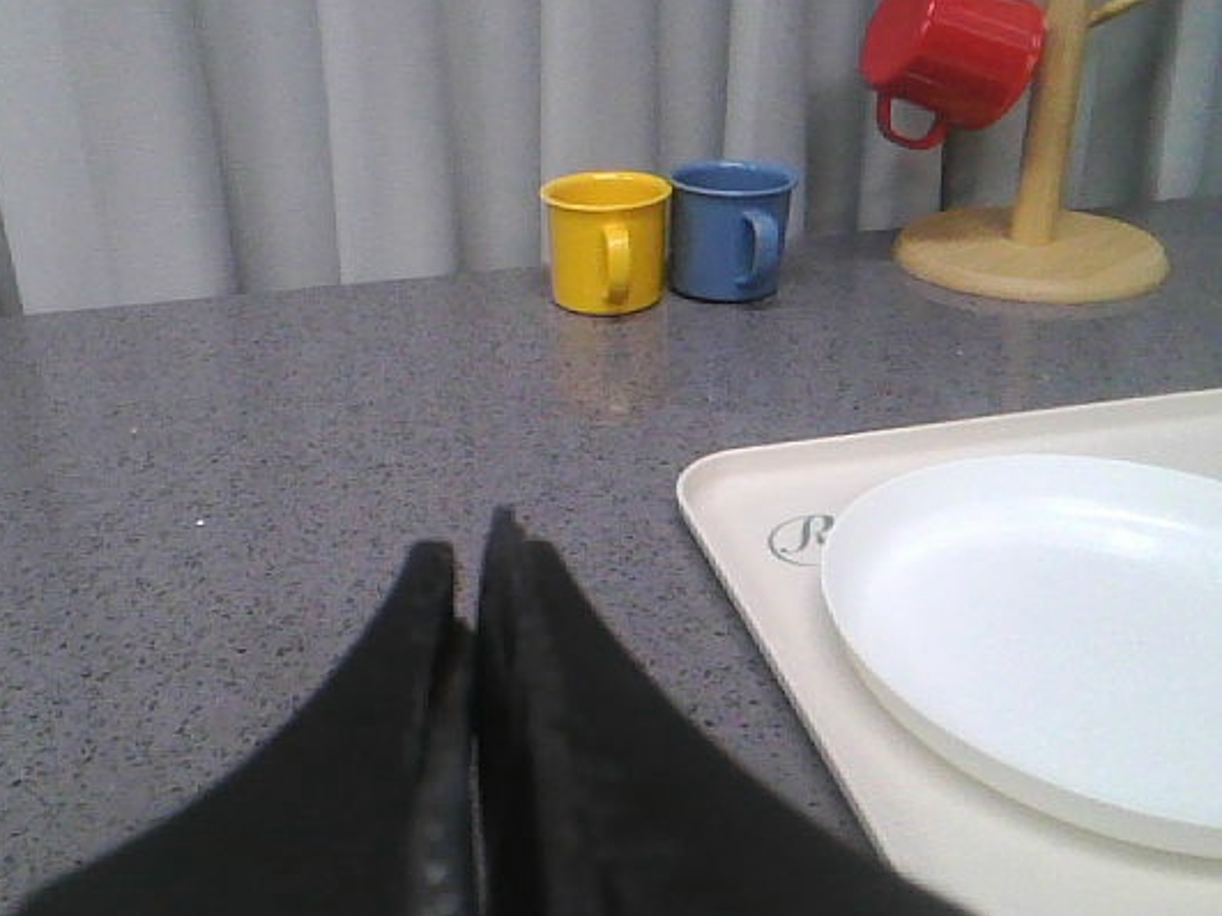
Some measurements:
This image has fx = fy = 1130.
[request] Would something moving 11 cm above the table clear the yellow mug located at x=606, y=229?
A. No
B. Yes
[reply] B.
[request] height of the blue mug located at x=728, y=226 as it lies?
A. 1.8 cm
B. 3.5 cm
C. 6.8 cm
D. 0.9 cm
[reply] C.
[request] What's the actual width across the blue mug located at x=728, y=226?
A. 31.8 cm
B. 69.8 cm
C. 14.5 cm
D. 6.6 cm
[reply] D.
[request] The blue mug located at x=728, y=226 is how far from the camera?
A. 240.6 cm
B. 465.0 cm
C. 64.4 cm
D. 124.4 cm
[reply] C.
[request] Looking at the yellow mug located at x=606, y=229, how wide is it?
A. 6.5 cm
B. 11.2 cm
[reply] A.
